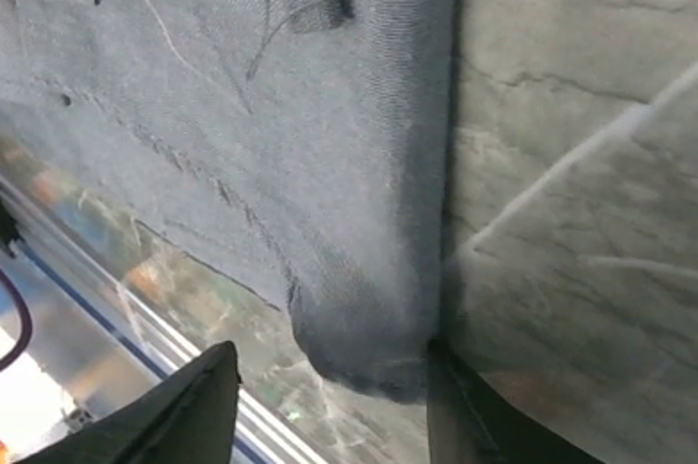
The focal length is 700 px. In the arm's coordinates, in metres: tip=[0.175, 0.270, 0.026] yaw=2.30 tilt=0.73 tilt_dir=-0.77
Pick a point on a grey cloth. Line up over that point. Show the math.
Grey cloth: pixel (247, 91)
Going straight down, the gripper lands at: (340, 347)
Offset right in the picture ~ -0.026 m
Offset up in the picture ~ 0.050 m
Picture right, in the arm's axes = (cos(yaw), sin(yaw)) = (cos(2.30), sin(2.30)) = (-0.666, 0.746)
Picture up, in the arm's axes = (-sin(yaw), cos(yaw)) = (-0.746, -0.666)
Move = offset right * picture right + offset up * picture up = -0.026 * (-0.666, 0.746) + 0.050 * (-0.746, -0.666) = (-0.020, -0.053) m
Goal = tip + move = (0.175, 0.270) + (-0.020, -0.053) = (0.155, 0.217) m
Distance to move = sqrt((-0.020)**2 + (-0.053)**2) = 0.057 m
Lined up to begin with (within 0.02 m)? 0.057 >= 0.02, so no
